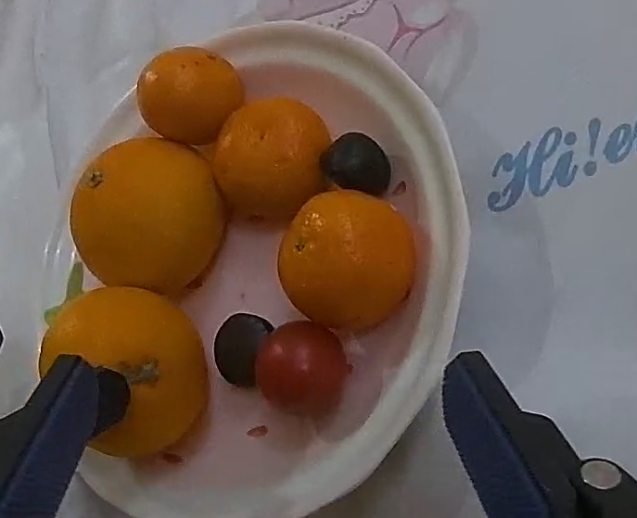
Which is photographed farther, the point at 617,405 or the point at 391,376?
the point at 391,376

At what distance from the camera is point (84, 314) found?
183mm

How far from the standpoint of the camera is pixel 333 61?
20.2 centimetres

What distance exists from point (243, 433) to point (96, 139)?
152 millimetres

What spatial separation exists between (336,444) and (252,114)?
11.8 centimetres

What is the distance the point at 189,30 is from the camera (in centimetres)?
25.9

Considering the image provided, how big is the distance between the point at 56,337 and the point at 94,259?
0.037 meters

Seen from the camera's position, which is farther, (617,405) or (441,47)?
(441,47)

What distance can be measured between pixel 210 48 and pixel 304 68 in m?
0.048

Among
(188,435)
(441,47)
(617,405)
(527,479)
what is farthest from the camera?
(188,435)

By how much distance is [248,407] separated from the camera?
0.676ft

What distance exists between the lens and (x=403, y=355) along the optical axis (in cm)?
17.0

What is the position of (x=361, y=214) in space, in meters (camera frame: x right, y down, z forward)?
(0.012, -0.013, 0.167)

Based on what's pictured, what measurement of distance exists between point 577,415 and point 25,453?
130 mm

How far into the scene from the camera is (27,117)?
30.4 centimetres

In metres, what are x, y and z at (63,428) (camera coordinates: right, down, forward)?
(-0.047, 0.033, 0.097)

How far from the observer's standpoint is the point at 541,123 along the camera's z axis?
6.48 inches

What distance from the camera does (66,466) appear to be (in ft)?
0.315

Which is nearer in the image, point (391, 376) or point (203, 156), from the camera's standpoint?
point (391, 376)

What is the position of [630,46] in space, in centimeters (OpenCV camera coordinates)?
(9.7, -6.2, 14.8)

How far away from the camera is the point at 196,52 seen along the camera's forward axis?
0.686ft

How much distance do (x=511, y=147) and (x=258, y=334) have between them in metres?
0.104

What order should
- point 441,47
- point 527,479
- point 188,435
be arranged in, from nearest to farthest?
point 527,479 < point 441,47 < point 188,435
